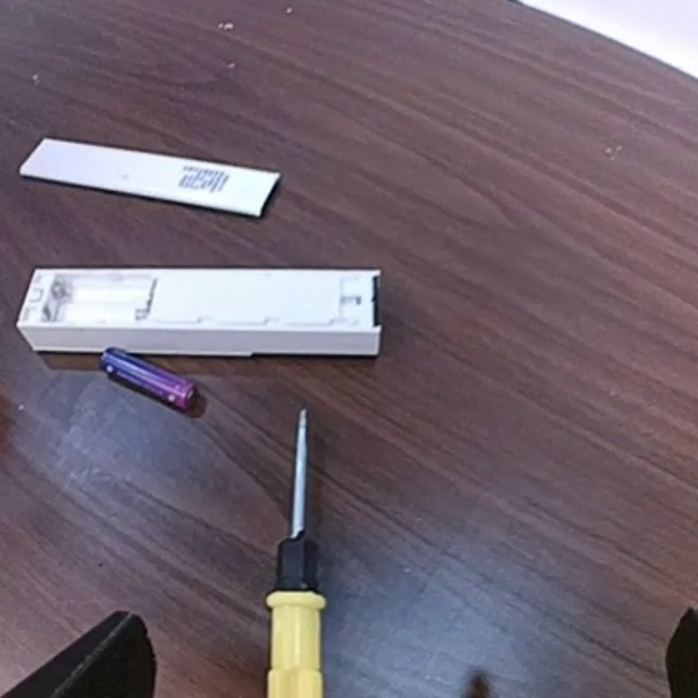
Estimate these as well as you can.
Can you tell me the distance from the gripper's fingers to the screwdriver @ x=295, y=602? Give it in centimeters. Round it. Answer: 10
